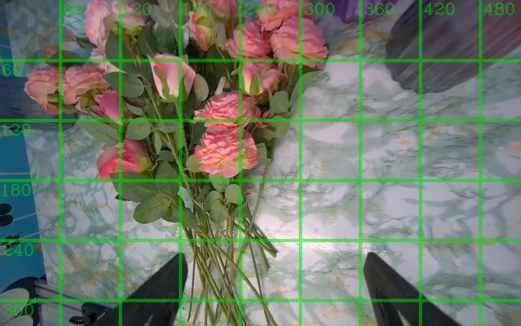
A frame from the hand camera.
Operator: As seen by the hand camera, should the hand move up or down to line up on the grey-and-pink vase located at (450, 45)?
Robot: up
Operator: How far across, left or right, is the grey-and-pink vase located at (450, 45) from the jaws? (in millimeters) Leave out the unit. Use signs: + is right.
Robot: +160
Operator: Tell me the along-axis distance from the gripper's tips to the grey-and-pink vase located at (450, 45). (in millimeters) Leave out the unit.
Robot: 126
